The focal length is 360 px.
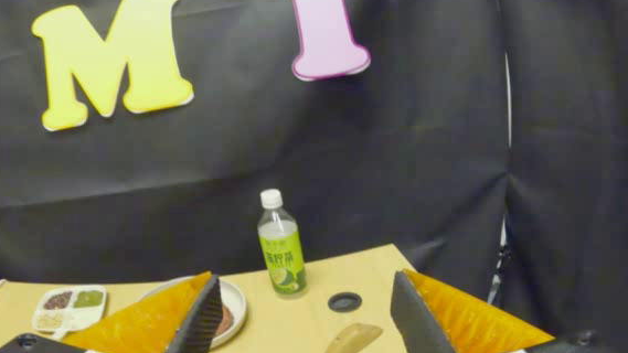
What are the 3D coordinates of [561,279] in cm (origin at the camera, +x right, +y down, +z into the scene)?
(65.1, 32.8, 73.4)

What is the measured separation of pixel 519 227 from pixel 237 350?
31.52 inches

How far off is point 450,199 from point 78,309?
34.87 inches

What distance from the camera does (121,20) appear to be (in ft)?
2.02

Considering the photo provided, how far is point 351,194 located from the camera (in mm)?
809

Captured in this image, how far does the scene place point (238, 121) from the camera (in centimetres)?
71.7

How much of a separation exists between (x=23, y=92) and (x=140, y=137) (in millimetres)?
324

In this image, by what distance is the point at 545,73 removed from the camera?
0.69 metres

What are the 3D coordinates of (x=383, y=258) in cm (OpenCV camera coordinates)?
(13.0, 17.5, 63.9)

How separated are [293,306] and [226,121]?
43.1cm

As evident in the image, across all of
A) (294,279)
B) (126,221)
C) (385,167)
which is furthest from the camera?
(385,167)

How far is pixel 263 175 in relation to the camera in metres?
0.75

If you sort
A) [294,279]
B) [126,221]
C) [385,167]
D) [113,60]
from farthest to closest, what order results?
[385,167]
[126,221]
[113,60]
[294,279]

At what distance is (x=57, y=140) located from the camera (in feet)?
2.07

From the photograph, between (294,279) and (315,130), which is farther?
(315,130)

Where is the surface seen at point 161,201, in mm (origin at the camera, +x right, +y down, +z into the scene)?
(-326, 67, 715)

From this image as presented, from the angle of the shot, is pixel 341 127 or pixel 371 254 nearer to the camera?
pixel 371 254

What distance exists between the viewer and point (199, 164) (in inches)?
28.24

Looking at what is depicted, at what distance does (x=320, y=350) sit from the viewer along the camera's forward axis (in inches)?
17.47

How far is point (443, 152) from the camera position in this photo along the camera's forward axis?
82.6 centimetres

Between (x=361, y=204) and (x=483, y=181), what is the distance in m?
0.34

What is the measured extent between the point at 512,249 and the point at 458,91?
0.55 m

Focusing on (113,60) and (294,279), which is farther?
(113,60)
